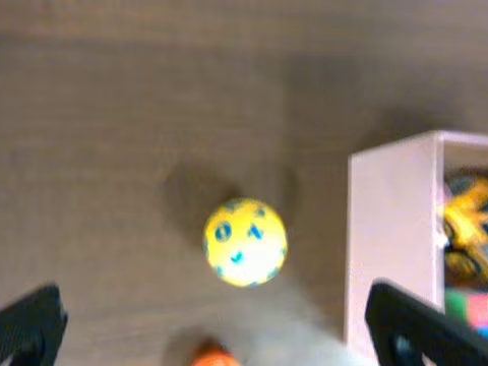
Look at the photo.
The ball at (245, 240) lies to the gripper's right.
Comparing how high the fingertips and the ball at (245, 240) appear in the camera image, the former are lower.
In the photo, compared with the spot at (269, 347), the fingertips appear higher.
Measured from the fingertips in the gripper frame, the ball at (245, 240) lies 0.020 m right, 0.069 m down and 0.125 m forward.
